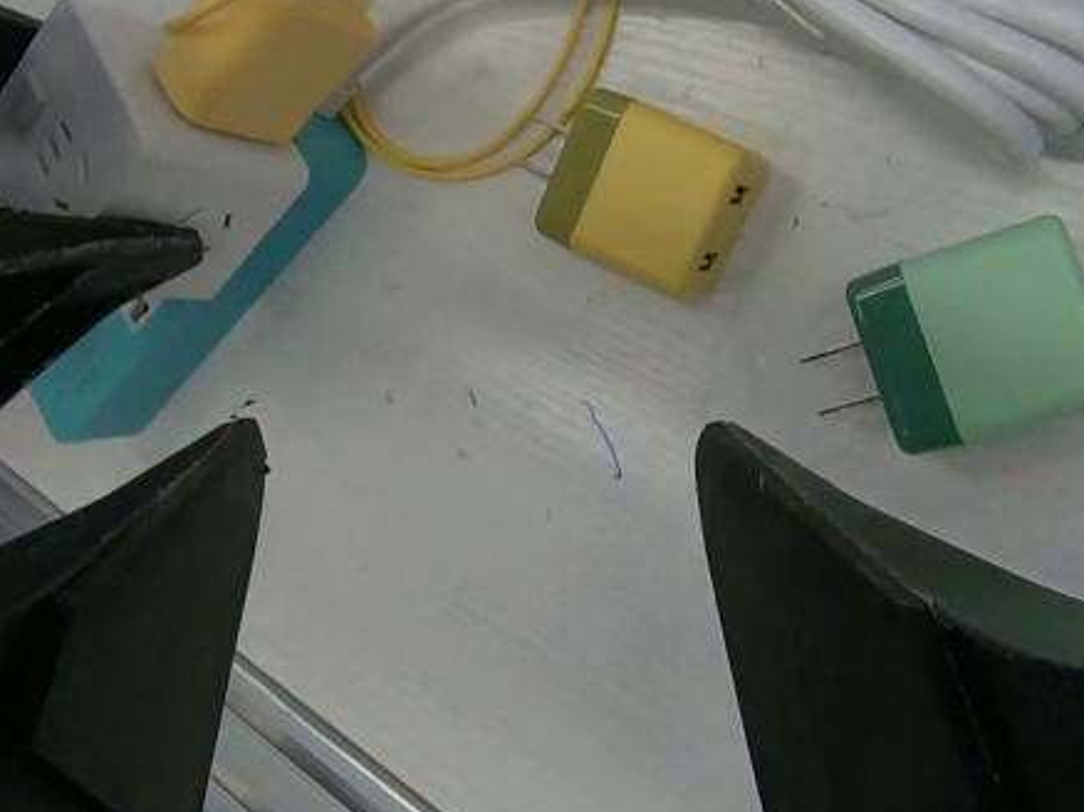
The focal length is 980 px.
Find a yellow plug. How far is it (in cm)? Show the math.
Position in the image: (652, 196)
Edges: (561, 156), (737, 236)
Apparent span = √((737 − 561)² + (236 − 156)²) = 193 px
Physical span ≈ 4.8 cm
Distance from the camera = focal length × physical span ÷ apparent span = 980 × 4.8 ÷ 193 = 24.4 cm
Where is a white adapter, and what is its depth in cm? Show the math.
Position in the image: (85, 137)
Edges: (12, 74), (267, 231)
Apparent span = √((267 − 12)² + (231 − 74)²) = 299 px
Physical span ≈ 8.0 cm
Distance from the camera = focal length × physical span ÷ apparent span = 980 × 8.0 ÷ 299 = 26.2 cm
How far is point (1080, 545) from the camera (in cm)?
21.3
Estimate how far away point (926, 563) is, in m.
0.089
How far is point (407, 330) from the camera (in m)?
0.308
